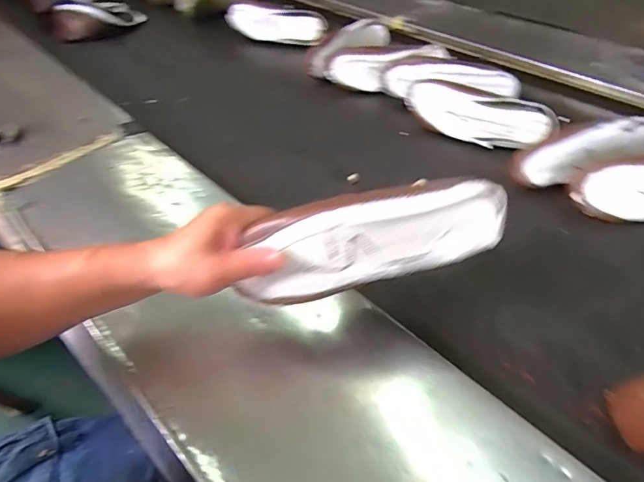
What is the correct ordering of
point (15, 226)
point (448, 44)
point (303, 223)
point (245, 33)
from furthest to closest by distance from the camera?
1. point (245, 33)
2. point (448, 44)
3. point (15, 226)
4. point (303, 223)

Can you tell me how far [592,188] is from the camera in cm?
54.3

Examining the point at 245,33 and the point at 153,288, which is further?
the point at 245,33

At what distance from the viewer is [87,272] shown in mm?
381

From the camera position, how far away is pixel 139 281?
385mm

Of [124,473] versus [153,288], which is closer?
[153,288]

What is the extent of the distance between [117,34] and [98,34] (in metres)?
0.04

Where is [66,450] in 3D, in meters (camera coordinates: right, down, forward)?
(-0.296, 0.245, 0.537)

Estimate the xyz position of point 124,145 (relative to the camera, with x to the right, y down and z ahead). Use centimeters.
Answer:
(-31.7, -15.5, 73.8)

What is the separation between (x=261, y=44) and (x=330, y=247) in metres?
0.88

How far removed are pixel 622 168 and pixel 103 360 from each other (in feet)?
2.15

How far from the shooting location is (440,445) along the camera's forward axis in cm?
35.3

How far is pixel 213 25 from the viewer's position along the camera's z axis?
3.722 ft

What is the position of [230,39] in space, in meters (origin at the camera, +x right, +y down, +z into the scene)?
(-0.220, -0.495, 1.093)

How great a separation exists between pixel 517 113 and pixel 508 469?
52.9 centimetres

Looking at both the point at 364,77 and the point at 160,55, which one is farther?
the point at 160,55

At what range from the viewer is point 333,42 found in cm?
87.6

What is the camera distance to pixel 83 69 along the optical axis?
3.834 ft

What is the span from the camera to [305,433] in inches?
15.31

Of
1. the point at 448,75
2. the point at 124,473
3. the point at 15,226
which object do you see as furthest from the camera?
the point at 448,75

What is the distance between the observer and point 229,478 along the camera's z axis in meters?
0.36

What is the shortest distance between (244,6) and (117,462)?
98.6cm

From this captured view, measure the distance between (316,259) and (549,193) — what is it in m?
0.43
